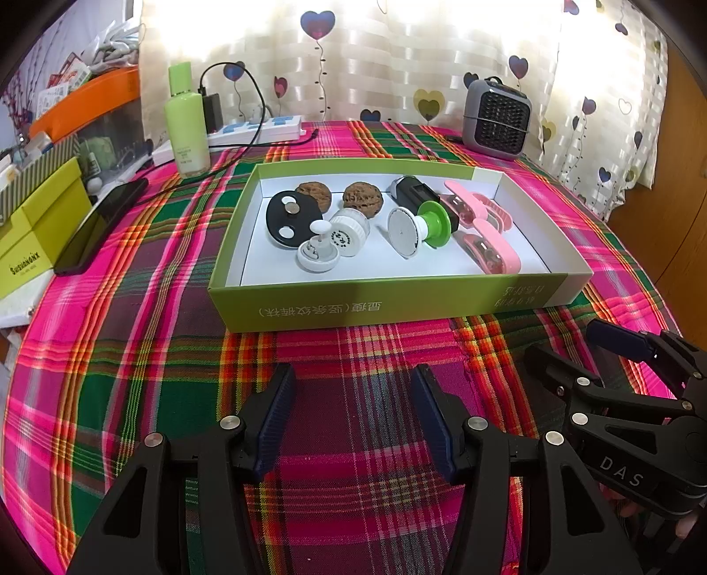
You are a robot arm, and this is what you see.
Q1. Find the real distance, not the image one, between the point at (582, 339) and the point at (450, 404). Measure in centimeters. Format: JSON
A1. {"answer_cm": 14.4}

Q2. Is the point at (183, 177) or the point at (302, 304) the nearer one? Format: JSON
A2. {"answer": "point at (302, 304)"}

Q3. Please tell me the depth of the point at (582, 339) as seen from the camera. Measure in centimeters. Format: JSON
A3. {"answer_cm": 14.3}

